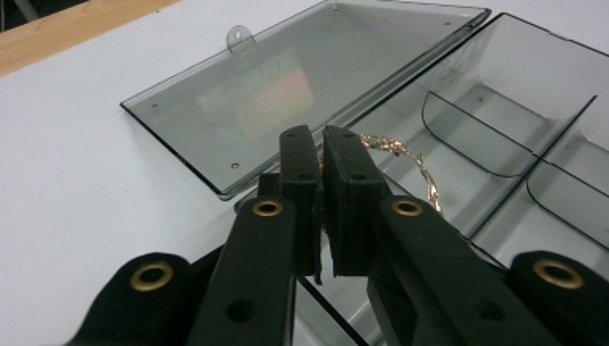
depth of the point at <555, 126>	20 centimetres
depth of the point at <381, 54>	23 centimetres
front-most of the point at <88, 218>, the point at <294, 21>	the point at <88, 218>
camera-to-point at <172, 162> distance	19 centimetres
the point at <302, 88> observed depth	22 centimetres
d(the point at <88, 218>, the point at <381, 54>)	20 centimetres
